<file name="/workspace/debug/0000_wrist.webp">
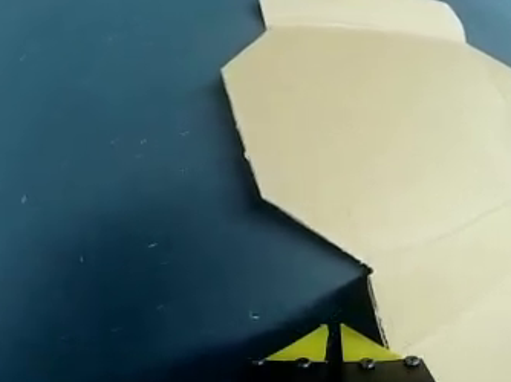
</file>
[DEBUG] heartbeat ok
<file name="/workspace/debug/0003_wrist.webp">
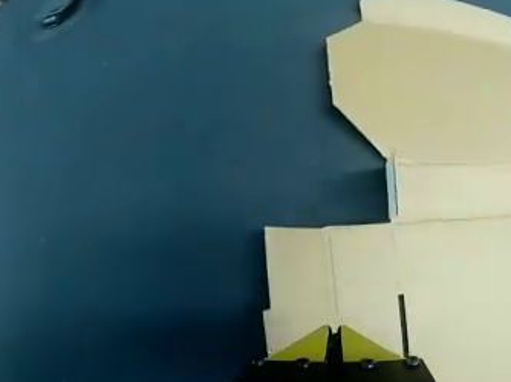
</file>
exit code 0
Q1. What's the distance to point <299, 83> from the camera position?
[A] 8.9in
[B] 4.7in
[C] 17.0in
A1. [A]

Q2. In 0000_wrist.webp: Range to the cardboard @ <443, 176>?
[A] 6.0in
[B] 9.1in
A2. [A]

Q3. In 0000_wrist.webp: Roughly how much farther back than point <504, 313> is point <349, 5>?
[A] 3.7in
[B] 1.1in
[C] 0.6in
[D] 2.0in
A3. [D]

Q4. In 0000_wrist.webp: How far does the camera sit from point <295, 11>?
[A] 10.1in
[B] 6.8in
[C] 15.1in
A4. [B]

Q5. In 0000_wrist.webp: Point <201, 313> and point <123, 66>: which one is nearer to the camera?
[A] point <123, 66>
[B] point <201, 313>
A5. [B]

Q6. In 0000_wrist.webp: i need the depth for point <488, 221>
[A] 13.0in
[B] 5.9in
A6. [B]

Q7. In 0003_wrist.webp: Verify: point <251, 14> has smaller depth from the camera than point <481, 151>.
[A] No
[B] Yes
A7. [A]

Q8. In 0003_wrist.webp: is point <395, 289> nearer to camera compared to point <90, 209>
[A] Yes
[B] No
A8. [A]

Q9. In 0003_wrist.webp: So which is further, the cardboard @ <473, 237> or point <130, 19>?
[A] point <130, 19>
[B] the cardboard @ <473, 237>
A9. [A]

